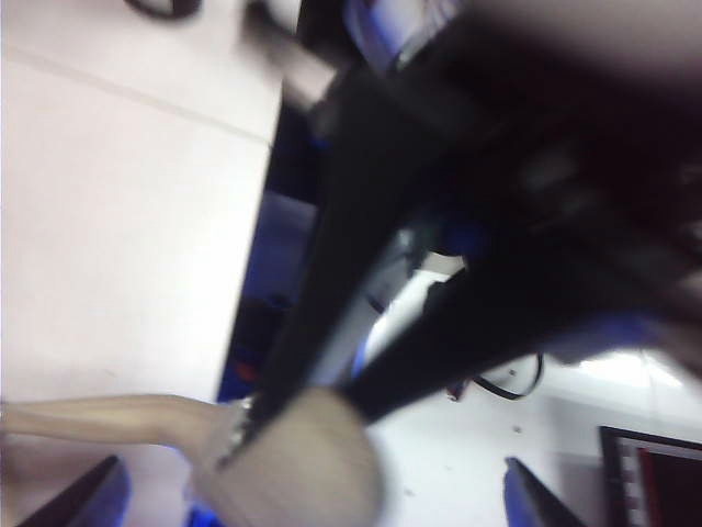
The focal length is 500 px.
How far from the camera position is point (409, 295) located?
448 millimetres

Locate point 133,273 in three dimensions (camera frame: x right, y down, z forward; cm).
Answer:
(-15.7, 0.6, 34.5)

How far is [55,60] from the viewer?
15.29 inches

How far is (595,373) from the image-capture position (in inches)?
20.02

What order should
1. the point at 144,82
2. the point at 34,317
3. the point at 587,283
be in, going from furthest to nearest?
the point at 144,82 → the point at 34,317 → the point at 587,283

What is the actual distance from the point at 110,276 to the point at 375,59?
0.632m

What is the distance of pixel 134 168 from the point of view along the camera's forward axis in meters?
0.380

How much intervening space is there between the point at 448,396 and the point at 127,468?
246 mm

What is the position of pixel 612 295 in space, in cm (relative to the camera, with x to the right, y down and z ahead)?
(4.8, 0.6, 9.5)

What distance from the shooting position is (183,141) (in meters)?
0.410

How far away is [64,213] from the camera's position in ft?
1.123

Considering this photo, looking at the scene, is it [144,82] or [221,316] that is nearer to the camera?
[221,316]

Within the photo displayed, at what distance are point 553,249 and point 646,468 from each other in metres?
0.410

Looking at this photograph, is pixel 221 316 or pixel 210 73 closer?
pixel 221 316

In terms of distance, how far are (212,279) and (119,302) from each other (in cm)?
6.4

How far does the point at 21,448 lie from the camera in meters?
0.273

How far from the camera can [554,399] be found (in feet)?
1.542

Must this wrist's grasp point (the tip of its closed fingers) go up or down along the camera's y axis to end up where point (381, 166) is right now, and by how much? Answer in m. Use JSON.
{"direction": "up", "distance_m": 0.057}

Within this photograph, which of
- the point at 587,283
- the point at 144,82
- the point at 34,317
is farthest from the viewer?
the point at 144,82

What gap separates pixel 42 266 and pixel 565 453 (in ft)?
1.453

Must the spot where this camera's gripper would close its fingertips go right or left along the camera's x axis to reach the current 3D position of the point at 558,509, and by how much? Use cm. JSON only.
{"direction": "right", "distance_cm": 4.2}

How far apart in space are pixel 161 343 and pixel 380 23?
1.869 feet

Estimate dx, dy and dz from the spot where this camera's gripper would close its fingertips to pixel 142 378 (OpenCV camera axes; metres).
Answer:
(-0.130, 0.034, 0.224)

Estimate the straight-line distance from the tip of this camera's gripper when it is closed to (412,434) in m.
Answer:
0.317

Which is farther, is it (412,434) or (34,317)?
(412,434)

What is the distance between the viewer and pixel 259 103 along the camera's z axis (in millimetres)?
464

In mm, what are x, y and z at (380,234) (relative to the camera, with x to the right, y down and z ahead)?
(4, -6, 96)
